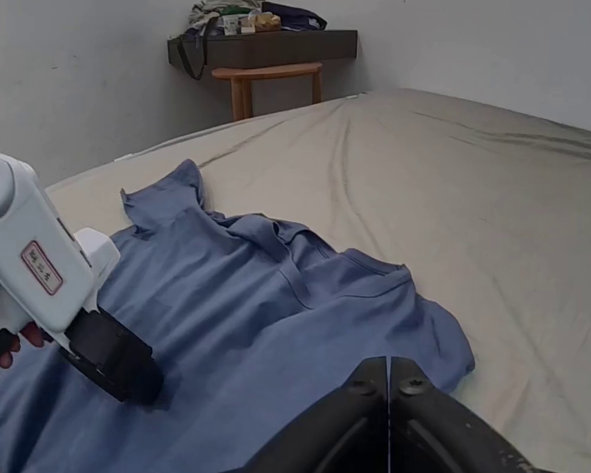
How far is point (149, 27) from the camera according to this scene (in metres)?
1.662

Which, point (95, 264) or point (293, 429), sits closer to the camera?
point (293, 429)

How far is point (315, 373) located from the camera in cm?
28.8

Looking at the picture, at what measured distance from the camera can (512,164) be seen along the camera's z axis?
0.630 m

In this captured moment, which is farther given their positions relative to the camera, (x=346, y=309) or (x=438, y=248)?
(x=438, y=248)

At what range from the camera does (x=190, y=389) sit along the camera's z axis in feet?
0.951

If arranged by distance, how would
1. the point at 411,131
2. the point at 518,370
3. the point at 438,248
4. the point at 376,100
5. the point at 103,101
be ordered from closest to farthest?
the point at 518,370, the point at 438,248, the point at 411,131, the point at 376,100, the point at 103,101

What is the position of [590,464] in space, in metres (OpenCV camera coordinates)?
(0.212, 0.193, 0.160)

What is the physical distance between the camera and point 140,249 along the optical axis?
0.463 m

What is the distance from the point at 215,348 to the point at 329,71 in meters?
1.668

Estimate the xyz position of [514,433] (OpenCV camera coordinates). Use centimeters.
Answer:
(16.2, 16.6, 20.7)

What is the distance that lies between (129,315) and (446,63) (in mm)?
1340

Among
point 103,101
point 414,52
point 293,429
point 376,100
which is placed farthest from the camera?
point 103,101

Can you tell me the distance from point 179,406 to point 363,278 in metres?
0.229

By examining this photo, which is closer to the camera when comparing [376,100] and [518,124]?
[518,124]

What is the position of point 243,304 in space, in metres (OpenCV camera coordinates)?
(-0.056, 0.069, 0.356)

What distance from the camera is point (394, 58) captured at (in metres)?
1.331

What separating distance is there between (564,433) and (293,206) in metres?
0.462

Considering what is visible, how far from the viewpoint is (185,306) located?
14.25 inches

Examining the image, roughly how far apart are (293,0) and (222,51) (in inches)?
27.72

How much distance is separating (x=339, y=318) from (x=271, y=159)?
464 millimetres

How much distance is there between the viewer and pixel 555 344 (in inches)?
10.42

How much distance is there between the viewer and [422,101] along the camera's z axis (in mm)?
1115
